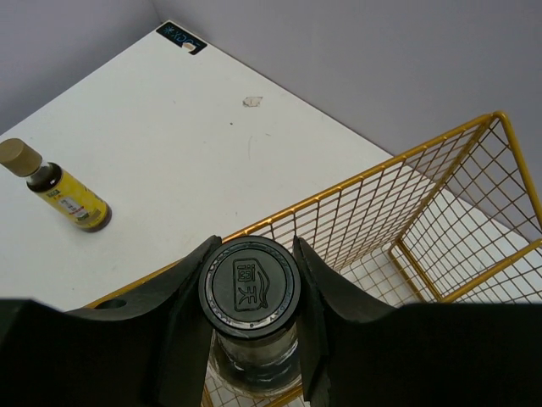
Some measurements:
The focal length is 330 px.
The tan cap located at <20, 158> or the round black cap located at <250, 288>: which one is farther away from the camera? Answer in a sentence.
That's the tan cap.
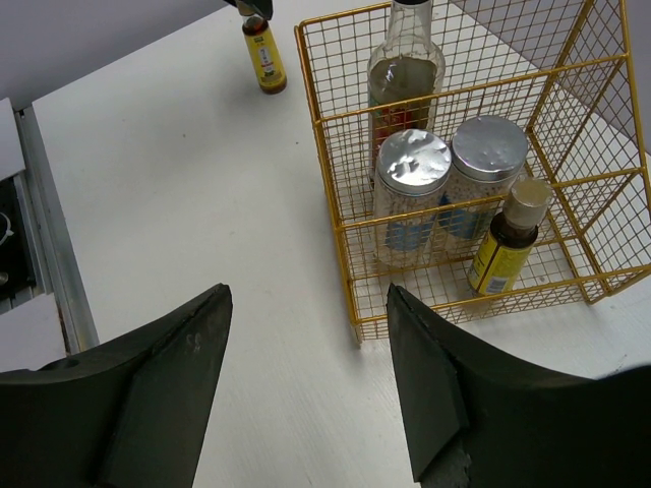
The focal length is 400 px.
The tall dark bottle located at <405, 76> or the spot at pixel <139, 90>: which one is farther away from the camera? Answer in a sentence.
That's the spot at pixel <139, 90>.
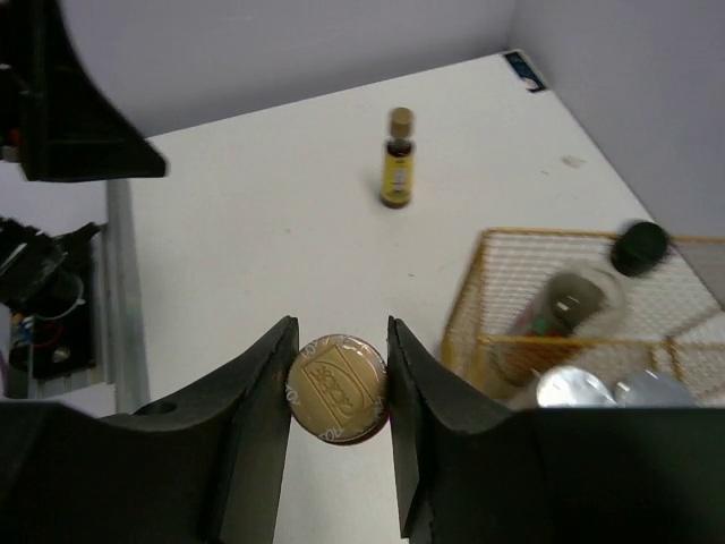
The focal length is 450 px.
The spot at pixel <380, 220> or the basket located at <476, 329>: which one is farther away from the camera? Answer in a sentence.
That's the spot at pixel <380, 220>.
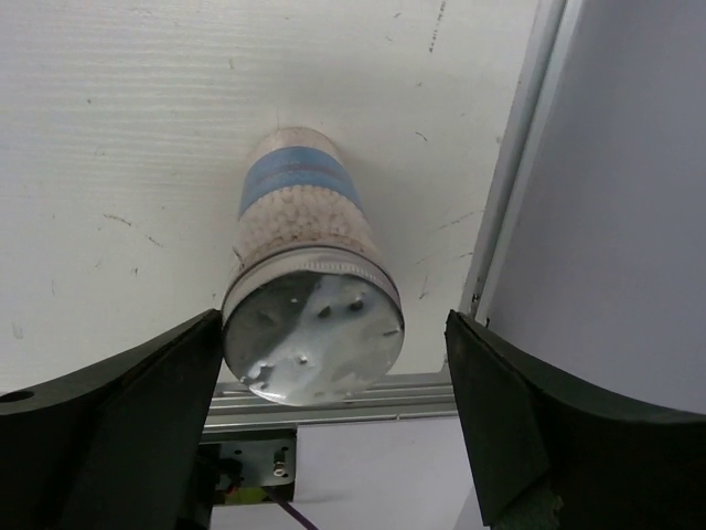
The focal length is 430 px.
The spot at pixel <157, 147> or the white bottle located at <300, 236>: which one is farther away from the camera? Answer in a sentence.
That's the spot at pixel <157, 147>.
